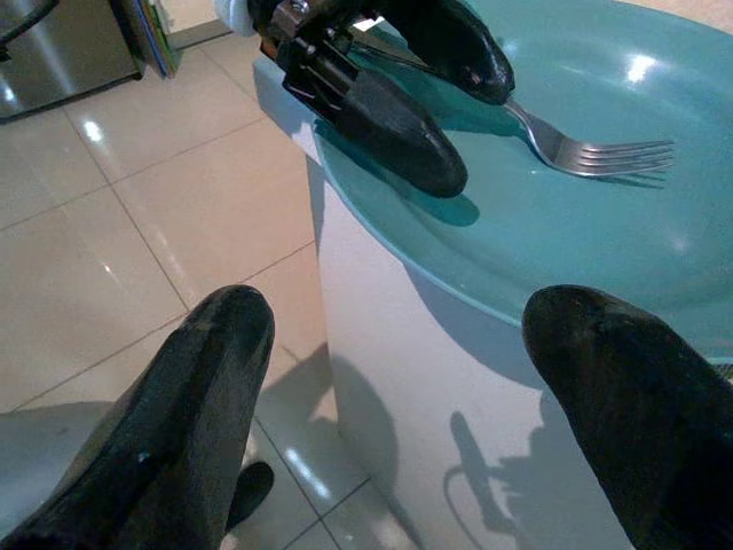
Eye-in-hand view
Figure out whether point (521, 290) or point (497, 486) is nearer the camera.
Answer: point (521, 290)
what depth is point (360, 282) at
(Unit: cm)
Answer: 39.0
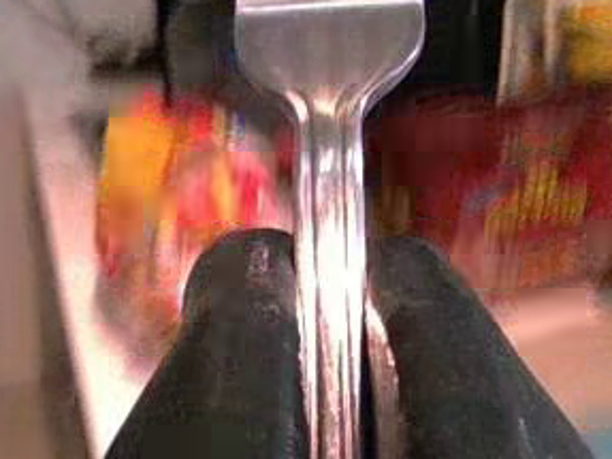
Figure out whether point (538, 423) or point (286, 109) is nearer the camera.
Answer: point (538, 423)
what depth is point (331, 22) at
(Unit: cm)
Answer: 11.3
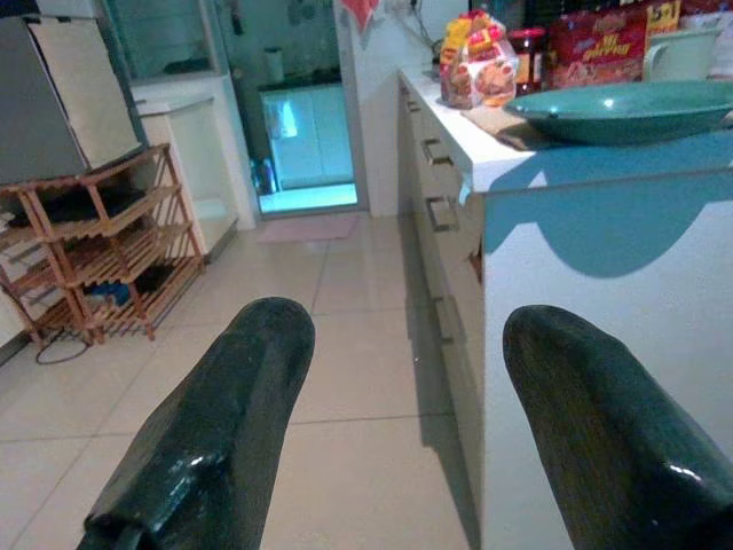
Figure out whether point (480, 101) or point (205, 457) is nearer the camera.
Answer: point (205, 457)
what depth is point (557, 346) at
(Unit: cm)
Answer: 8.4
